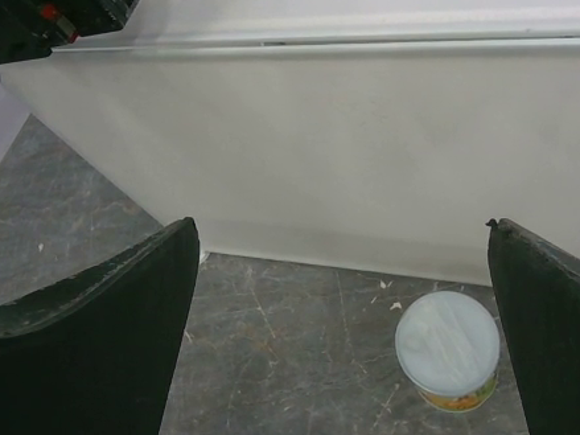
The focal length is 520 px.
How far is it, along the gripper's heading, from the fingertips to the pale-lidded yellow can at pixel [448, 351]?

55 mm or so.

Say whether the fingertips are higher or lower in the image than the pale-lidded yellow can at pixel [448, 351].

In the image, the fingertips appear higher than the pale-lidded yellow can at pixel [448, 351].

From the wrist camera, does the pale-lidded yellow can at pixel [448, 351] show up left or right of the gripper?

Should be right.

